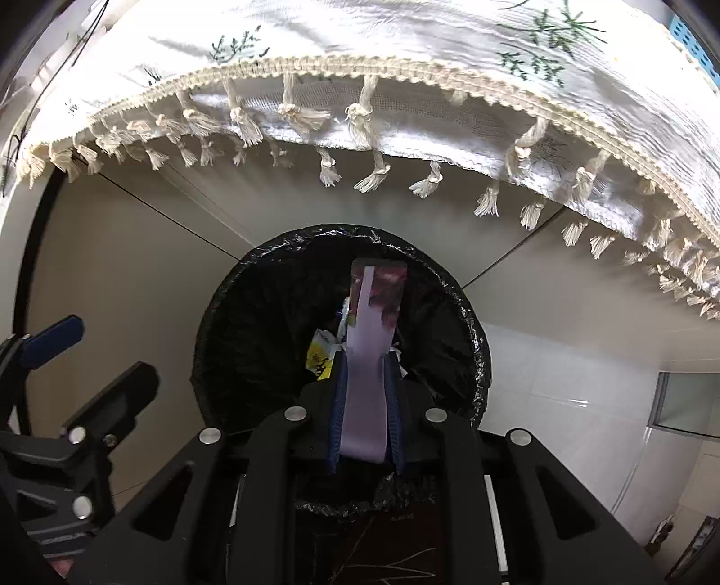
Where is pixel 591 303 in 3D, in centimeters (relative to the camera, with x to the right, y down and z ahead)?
(31.6, 1.4, 29.6)

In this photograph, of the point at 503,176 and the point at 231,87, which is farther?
the point at 503,176

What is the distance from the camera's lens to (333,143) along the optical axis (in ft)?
0.397

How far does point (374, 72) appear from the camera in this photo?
0.070 m

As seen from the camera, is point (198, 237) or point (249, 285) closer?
point (249, 285)

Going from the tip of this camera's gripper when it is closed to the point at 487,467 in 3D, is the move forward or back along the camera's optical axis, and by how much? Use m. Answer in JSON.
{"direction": "back", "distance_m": 0.067}

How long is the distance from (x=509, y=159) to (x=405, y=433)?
111mm

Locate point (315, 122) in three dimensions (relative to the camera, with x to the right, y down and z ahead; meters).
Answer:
(-0.023, -0.075, 0.104)

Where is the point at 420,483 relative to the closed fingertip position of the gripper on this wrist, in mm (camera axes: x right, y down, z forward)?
(46, 130, 69)

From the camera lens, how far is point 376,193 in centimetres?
22.6

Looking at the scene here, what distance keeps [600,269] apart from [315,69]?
0.289 meters

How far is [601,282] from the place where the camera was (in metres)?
0.227

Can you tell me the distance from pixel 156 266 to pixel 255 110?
0.331m

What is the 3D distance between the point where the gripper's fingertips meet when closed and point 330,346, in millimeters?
304

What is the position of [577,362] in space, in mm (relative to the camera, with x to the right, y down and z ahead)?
(760, 252, 769)

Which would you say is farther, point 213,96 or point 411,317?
point 411,317

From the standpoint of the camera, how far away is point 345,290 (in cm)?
38.9

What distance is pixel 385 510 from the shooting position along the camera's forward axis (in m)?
0.194

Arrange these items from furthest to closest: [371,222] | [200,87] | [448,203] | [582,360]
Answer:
[582,360], [371,222], [448,203], [200,87]

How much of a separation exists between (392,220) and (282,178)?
11.6 cm

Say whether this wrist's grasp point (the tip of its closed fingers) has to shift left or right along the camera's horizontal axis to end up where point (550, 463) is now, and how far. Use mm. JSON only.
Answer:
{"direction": "right", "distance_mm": 47}

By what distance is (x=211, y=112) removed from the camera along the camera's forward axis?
9.9 cm

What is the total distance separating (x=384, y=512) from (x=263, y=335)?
0.245 metres

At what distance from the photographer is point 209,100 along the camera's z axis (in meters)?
0.090

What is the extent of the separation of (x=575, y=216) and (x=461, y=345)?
153 millimetres

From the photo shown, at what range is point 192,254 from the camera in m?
0.386

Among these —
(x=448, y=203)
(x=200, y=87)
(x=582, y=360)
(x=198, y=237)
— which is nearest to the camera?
(x=200, y=87)
